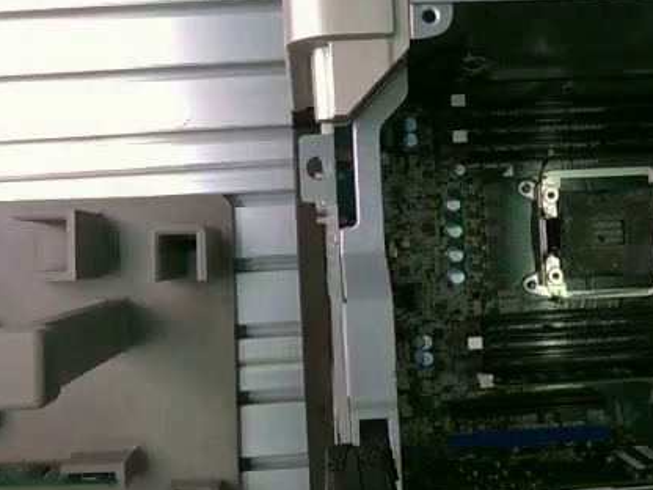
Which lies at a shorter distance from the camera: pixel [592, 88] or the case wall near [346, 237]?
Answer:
The closer one is the case wall near [346, 237].
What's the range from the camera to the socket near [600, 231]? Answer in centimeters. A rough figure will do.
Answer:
Roughly 36cm.
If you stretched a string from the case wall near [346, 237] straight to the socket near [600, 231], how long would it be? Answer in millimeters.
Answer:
That's roughly 206mm.
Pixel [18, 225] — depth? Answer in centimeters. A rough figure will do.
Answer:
Looks like 36cm.
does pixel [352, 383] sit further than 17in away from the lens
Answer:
No
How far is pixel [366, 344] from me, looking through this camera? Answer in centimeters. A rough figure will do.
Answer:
It's roughly 21cm from the lens.
